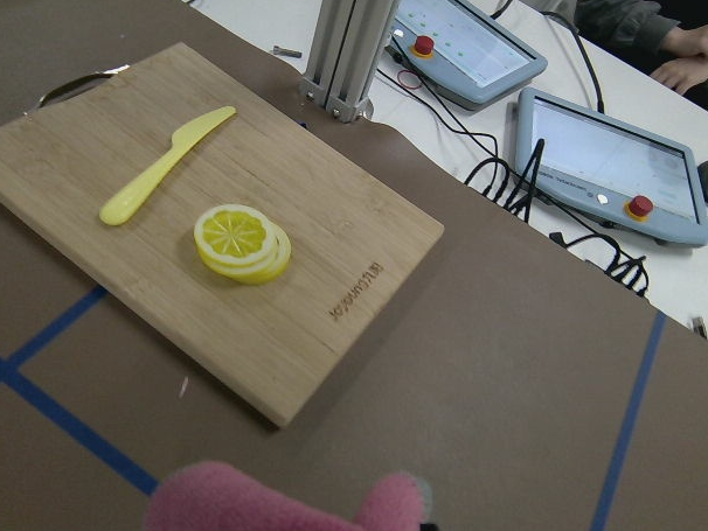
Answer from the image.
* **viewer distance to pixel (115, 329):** 0.380m
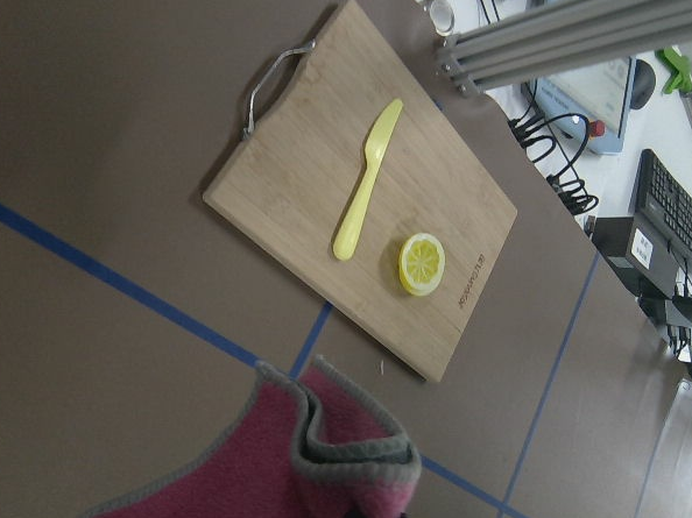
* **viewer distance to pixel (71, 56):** 0.364m
